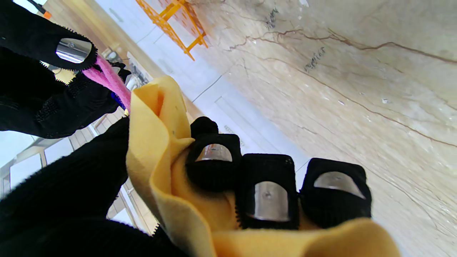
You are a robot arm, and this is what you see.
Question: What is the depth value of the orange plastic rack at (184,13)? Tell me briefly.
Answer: Looks like 37.0cm.

